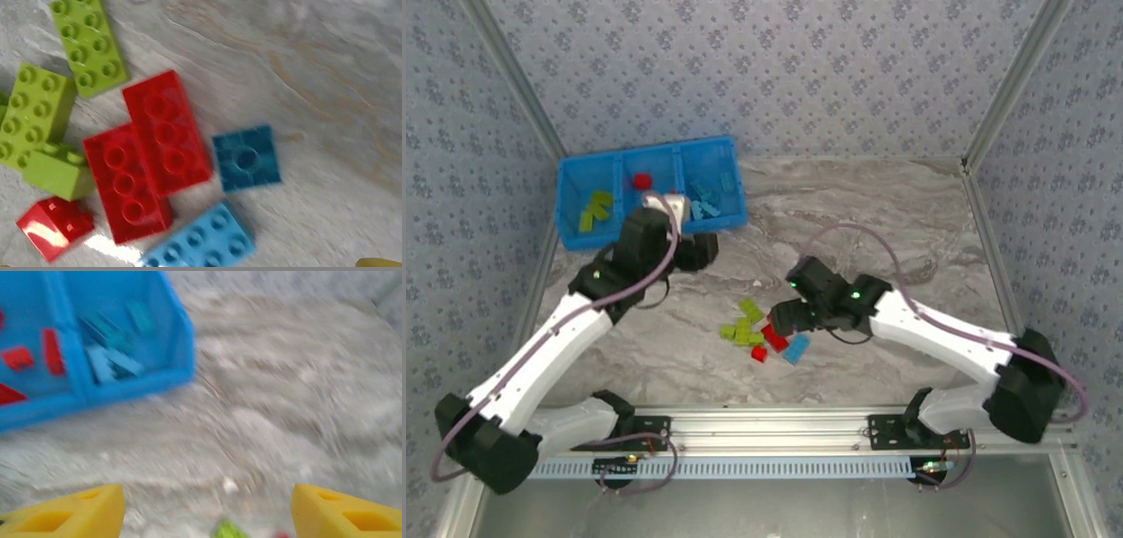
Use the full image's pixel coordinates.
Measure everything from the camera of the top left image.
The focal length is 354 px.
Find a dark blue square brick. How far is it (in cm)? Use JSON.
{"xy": [246, 157], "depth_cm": 18.4}
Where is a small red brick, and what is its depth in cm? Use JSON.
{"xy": [54, 227], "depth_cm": 19.5}
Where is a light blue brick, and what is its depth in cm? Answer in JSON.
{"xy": [197, 253], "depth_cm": 19.2}
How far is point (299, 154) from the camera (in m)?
0.199
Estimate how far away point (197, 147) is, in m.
0.187
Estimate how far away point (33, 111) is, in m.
0.207
